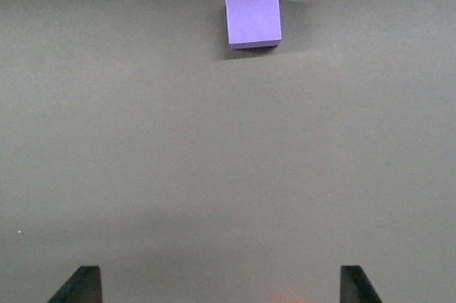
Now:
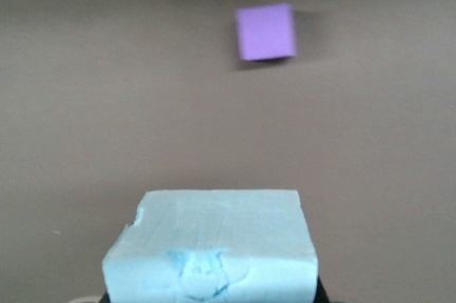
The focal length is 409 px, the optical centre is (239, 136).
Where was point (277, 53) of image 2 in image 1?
[266, 38]
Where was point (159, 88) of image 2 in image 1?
[139, 76]
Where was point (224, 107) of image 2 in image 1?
[208, 98]
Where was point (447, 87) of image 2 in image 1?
[434, 81]
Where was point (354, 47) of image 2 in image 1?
[342, 38]
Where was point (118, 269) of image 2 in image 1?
moved
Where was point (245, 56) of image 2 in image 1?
[232, 41]
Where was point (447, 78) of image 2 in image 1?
[434, 72]
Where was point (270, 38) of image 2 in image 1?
[258, 22]
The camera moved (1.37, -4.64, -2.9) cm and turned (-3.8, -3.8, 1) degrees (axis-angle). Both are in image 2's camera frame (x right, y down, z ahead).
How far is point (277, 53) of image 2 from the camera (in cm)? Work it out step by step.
Same point in image 1: (266, 38)
Lens distortion: small
Without the rotation = (266, 38) rotated by (3.8, 3.8, -1) degrees = (292, 7)
Disparity in y = 7 − 53 = -46 px
Pixels from centre = 7 − 136 = -129 px
Depth = (focal length × move down − pixels from centre × move ahead) ÷ disparity = (409 × (-4.64) − (-129) × (-2.9)) ÷ (-46) = (-1897.76 − 374.1) ÷ (-46) = -2271.86 ÷ (-46) = 49.4 cm
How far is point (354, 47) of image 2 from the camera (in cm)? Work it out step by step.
Same point in image 1: (342, 38)
Lens distortion: small
Without the rotation = (342, 38) rotated by (3.8, 3.8, -1) degrees = (372, 4)
Disparity in y = 4 − 47 = -43 px
Pixels from centre = 4 − 136 = -132 px
Depth = (focal length × move down − pixels from centre × move ahead) ÷ disparity = (409 × (-4.64) − (-132) × (-2.9)) ÷ (-43) = (-1897.76 − 382.8) ÷ (-43) = -2280.56 ÷ (-43) = 53.0 cm
